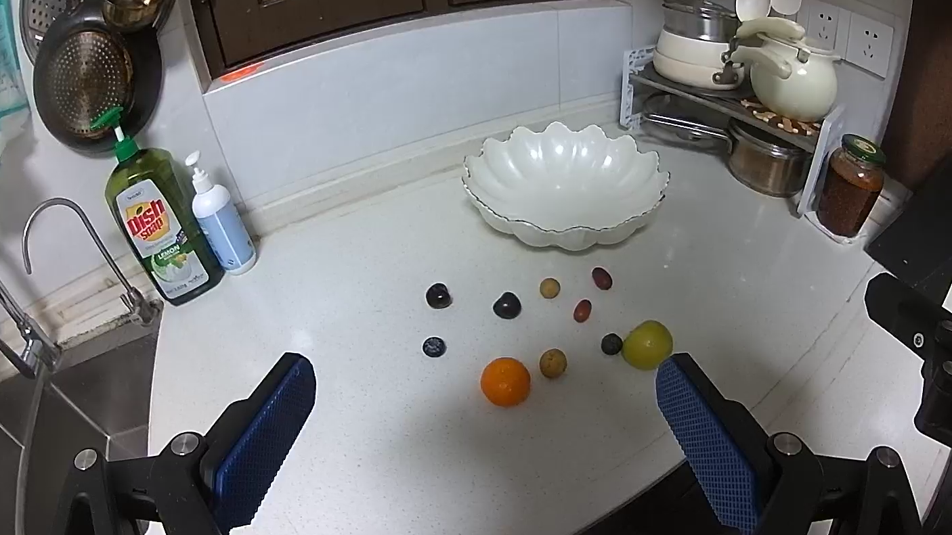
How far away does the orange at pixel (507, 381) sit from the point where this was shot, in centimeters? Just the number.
34.3

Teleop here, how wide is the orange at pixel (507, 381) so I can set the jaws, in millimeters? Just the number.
44

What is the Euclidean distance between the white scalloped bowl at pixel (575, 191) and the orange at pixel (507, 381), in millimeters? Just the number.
349

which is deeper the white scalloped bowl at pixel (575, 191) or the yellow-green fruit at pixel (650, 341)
white scalloped bowl

